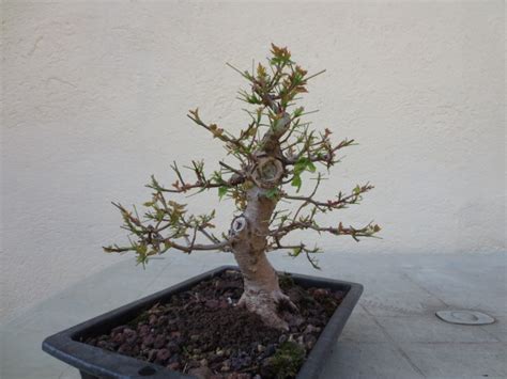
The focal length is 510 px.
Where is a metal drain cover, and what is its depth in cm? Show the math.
Position in the image: (464, 317)
Edges: (436, 315), (493, 319)
Span in the image = √((493 - 436)² + (319 - 315)²) = 57 px
Real span ≈ 10.0 cm
Depth = focal length × real span / span in the image = 510 × 10.0 / 57 = 89.5 cm
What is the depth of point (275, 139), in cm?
63.1
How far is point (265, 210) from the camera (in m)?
0.659
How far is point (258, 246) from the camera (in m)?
0.661
